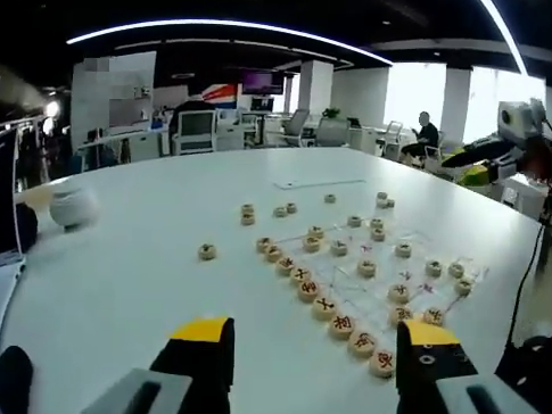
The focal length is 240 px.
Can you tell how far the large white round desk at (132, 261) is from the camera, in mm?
Close to 310 millimeters.
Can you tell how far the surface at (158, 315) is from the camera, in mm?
Close to 224 millimeters.
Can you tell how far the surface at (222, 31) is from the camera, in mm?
Close to 3771 millimeters.
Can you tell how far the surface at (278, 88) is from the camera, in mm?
Close to 3038 millimeters.
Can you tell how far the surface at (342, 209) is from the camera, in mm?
Close to 504 millimeters.
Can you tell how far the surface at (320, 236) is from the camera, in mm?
Close to 390 millimeters.
